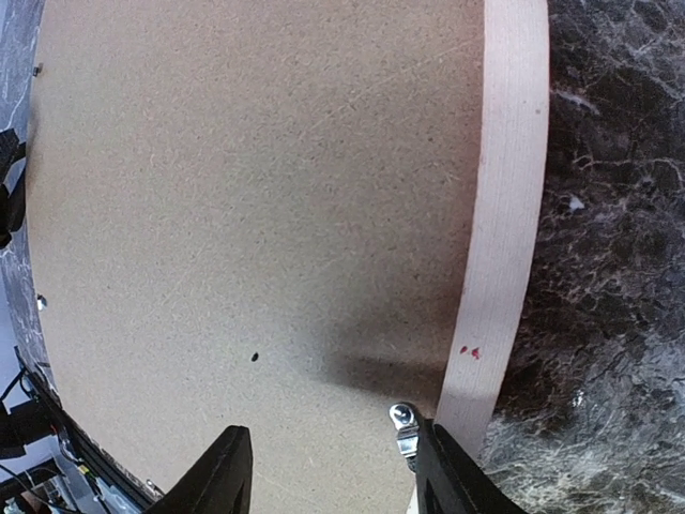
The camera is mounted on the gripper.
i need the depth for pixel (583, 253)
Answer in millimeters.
84 millimeters
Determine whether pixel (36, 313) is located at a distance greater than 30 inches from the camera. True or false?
False
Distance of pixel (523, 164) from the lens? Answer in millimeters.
82 millimeters
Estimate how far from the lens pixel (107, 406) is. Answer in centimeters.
21.4 centimeters
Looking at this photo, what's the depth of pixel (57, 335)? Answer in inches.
9.2 inches
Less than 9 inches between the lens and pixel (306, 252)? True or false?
True
